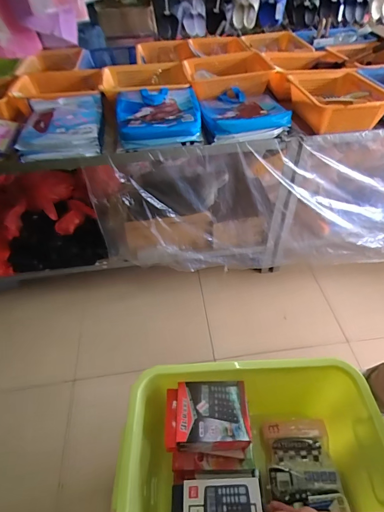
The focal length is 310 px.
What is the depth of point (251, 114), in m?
1.159
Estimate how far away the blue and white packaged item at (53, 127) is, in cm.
114.6
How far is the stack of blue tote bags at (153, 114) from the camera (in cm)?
115.1
